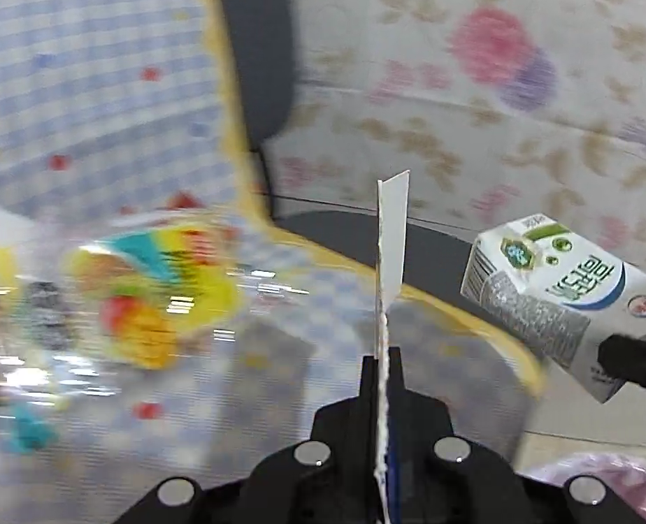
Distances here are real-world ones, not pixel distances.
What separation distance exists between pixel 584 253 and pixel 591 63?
0.419 metres

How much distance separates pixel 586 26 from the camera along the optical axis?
42.9 cm

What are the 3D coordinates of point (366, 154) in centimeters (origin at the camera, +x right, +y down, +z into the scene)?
(6.3, -16.1, 63.0)

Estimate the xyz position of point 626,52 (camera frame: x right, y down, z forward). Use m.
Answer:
(0.396, -0.287, 0.421)

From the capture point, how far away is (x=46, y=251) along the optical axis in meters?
0.237

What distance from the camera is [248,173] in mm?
498

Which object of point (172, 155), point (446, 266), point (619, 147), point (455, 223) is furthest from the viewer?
point (455, 223)

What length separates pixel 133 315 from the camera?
0.837 feet

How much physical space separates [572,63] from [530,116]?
98mm

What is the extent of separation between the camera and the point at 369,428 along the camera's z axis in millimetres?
89

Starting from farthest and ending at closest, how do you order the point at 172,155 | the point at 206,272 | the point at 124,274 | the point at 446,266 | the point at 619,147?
the point at 619,147 → the point at 172,155 → the point at 446,266 → the point at 206,272 → the point at 124,274

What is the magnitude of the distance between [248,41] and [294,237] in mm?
241

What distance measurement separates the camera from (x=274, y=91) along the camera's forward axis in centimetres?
49.9

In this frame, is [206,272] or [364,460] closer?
[364,460]

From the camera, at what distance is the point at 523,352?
0.294 meters

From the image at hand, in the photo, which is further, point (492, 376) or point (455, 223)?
point (455, 223)

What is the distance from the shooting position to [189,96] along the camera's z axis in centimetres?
42.4

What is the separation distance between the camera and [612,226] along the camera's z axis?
53.2cm

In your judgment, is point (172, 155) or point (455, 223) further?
point (455, 223)

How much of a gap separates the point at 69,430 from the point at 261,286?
0.213 meters

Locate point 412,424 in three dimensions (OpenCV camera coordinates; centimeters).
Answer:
(1.9, 3.6, 8.8)

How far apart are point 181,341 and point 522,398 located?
0.236m

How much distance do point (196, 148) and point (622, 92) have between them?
549mm
